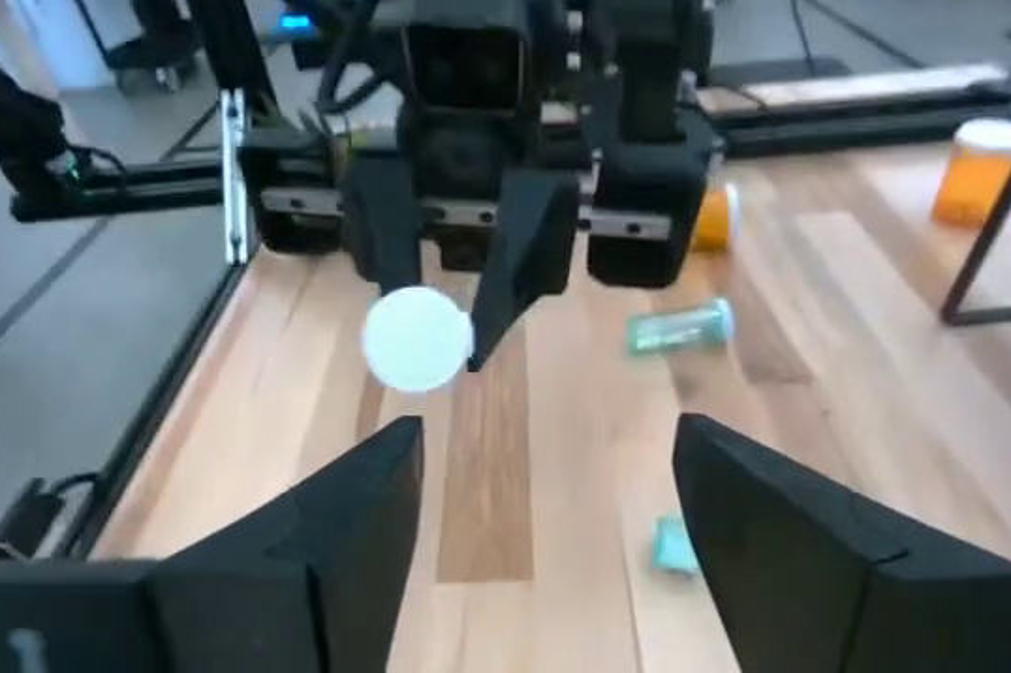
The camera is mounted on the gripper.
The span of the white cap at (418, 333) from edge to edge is 2.6 centimetres.
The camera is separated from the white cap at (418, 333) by 15.1 centimetres.
